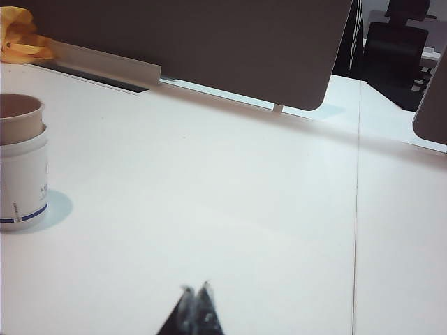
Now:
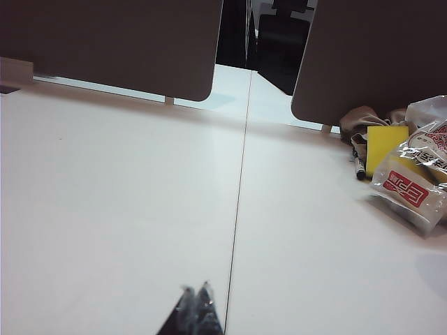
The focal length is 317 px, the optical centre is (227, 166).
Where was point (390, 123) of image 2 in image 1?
out of view
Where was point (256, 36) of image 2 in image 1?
[364, 45]
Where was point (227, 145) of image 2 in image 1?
[339, 159]
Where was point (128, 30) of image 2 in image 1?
[249, 38]
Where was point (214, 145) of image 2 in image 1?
[326, 157]
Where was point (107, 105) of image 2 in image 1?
[221, 108]
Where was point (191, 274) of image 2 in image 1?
[311, 290]
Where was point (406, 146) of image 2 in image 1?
out of view
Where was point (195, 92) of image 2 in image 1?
[306, 102]
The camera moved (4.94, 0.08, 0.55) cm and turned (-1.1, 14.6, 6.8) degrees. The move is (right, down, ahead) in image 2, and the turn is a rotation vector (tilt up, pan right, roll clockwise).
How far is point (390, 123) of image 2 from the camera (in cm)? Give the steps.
In image 1: out of view, so can't triangulate
Depth ≈ 67.8 cm
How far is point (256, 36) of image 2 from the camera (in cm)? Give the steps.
In image 1: (364, 45)
Lens distortion: small
With the camera's turn undone = (364, 45) rotated by (1.1, -14.6, -6.8) degrees = (262, 36)
Disparity in x = 262 − 256 = 6 px, too small to triangulate
Depth ≈ 284.2 cm
